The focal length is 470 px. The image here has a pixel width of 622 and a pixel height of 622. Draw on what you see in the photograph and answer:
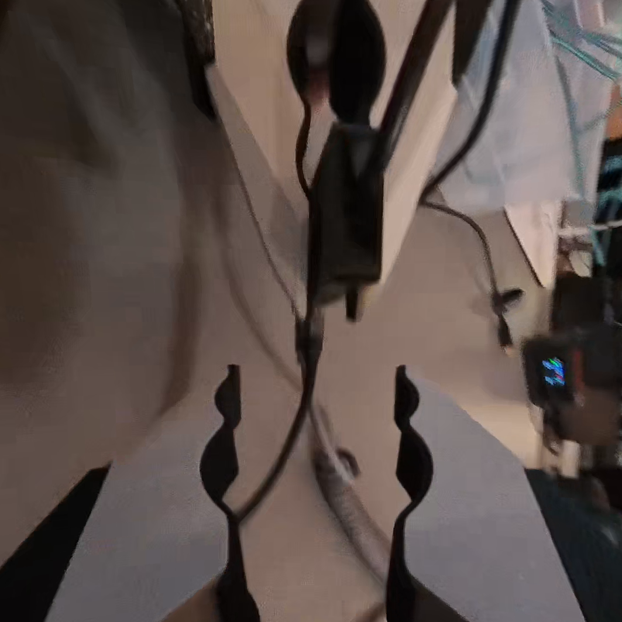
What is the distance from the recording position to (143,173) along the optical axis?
0.681 feet

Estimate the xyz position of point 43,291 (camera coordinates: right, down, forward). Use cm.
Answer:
(-9.3, -0.4, 16.9)

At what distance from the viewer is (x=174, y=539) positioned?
0.072 meters

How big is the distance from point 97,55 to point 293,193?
0.403ft

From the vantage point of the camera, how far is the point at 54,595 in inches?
2.45

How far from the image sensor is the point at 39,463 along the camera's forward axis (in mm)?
155

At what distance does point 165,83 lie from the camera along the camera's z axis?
0.224 metres

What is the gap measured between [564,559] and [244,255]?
0.650ft

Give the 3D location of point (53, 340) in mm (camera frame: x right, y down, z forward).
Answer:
(-90, 13, 168)

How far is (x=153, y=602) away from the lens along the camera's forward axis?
0.061 m

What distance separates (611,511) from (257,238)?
1.710 feet

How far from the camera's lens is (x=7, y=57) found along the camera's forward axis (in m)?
0.178

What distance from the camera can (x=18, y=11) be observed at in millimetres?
184

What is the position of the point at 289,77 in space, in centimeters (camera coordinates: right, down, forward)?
(-0.5, -5.5, 13.2)

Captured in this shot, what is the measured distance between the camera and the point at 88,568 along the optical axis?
6.7 centimetres
